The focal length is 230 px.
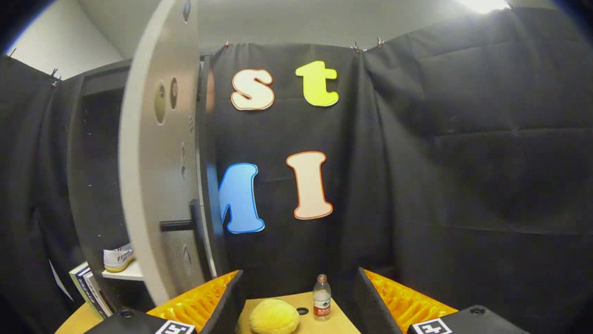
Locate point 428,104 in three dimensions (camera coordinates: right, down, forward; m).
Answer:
(0.547, -0.315, 0.809)

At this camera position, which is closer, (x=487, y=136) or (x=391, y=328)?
(x=391, y=328)

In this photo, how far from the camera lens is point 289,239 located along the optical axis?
3.129 ft

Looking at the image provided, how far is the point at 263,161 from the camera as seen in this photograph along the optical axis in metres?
0.970

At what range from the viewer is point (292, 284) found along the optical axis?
36.72 inches

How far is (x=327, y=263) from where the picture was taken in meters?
0.974

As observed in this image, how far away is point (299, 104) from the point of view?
102.3 cm

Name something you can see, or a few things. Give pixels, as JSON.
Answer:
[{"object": "small water bottle", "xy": [322, 298]}, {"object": "yellow fuzzy ball", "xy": [274, 317]}, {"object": "white shoe", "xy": [118, 258]}, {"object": "dark shoe cabinet", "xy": [93, 154]}, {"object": "dark handle", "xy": [179, 225]}]

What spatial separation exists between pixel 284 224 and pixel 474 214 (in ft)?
2.575

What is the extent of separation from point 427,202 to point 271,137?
2.440ft

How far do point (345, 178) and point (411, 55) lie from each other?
75.3 cm

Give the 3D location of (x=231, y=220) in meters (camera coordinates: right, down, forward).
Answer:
(-0.277, 0.256, 0.906)

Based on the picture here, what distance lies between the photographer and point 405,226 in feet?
3.004

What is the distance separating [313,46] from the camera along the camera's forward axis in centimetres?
107.3

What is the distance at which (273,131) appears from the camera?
0.990 metres

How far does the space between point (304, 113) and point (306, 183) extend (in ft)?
1.209

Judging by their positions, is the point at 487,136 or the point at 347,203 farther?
the point at 347,203

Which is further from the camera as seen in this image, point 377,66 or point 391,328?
point 377,66
